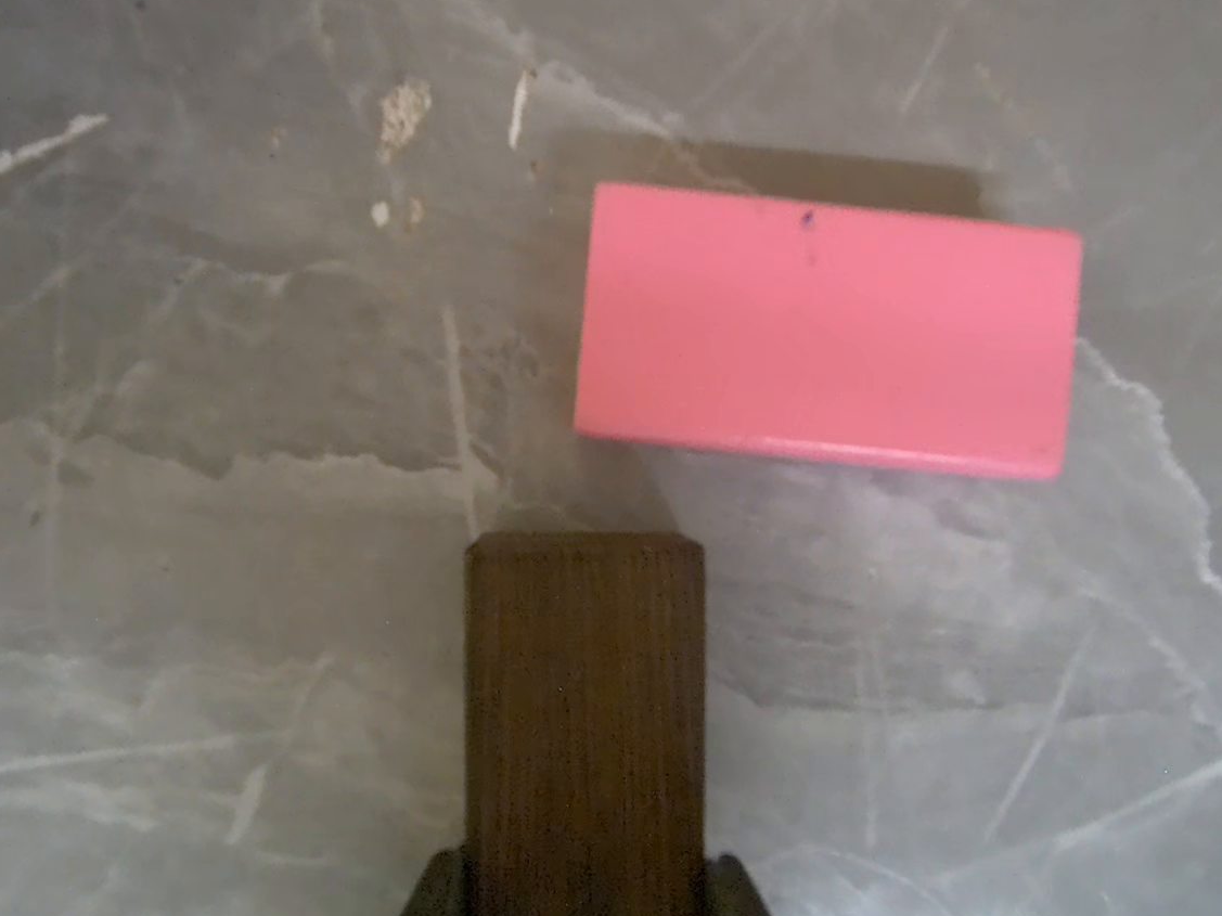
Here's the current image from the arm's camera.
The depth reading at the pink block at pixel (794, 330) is 87 millimetres.
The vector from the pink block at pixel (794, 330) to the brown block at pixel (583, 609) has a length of 40 millimetres.
